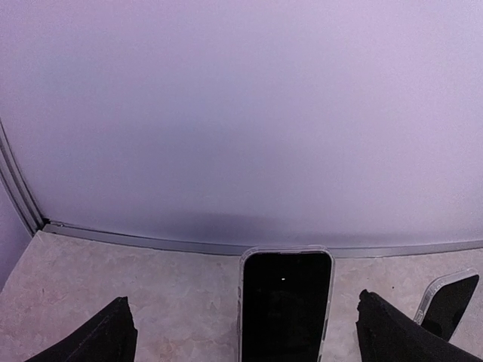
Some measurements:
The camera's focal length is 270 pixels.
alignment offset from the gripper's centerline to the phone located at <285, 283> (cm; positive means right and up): +3.2, -6.8
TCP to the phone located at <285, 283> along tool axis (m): 0.077
